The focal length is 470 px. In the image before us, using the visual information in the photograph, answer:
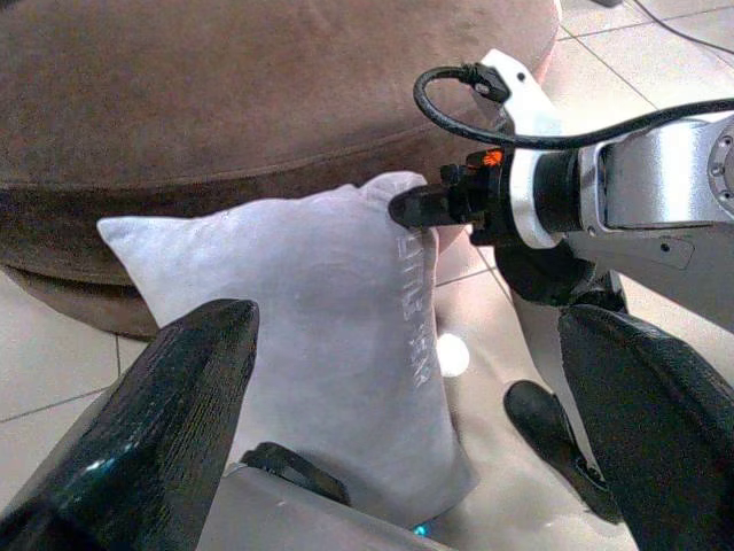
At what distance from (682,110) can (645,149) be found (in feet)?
0.072

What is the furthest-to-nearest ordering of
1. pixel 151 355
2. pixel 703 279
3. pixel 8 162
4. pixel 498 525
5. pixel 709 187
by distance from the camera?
pixel 498 525 > pixel 8 162 > pixel 703 279 > pixel 709 187 > pixel 151 355

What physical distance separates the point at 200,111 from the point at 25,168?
13.0cm

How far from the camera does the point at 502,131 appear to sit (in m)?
0.277

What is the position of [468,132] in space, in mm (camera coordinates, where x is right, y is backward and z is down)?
(46, -221, -69)

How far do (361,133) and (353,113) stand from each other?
1.8cm

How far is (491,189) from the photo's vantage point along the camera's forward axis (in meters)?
0.271

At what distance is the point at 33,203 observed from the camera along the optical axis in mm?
365

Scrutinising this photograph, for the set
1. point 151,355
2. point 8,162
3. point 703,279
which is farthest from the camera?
point 8,162

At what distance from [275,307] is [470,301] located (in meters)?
0.465

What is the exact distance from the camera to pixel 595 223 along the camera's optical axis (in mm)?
232

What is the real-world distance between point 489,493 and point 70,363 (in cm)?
57.7

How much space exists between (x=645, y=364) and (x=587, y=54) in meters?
1.147

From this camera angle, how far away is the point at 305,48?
15.16 inches

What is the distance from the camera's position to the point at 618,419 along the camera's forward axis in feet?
0.268

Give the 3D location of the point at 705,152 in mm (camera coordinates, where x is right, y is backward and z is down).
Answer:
(136, -189, -51)

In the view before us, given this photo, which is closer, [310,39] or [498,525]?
[310,39]

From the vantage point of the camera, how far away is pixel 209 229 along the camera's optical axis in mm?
343

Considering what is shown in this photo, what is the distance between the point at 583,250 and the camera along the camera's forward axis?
359 millimetres

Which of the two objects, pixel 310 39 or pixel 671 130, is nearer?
pixel 671 130

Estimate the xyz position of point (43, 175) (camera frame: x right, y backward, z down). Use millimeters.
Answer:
(-244, -339, -75)

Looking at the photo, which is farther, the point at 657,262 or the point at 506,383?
the point at 506,383

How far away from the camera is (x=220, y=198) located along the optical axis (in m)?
0.388
